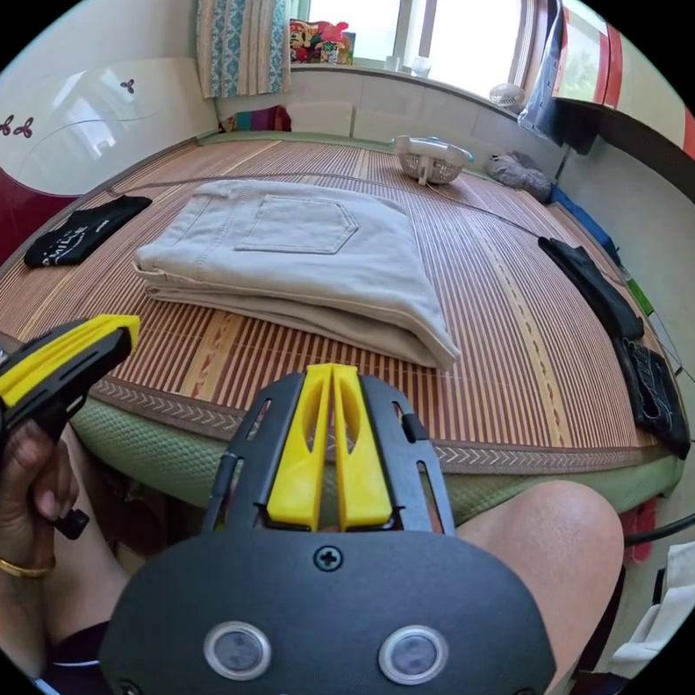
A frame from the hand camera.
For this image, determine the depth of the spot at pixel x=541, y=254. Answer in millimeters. 696 mm
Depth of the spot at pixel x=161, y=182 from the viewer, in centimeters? 78.6 cm
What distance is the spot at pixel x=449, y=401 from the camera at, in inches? 12.7 in
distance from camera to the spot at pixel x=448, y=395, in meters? 0.328 m
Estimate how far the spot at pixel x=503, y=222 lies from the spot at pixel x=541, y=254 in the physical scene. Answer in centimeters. 20.4 cm
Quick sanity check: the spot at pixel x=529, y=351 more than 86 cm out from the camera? nope
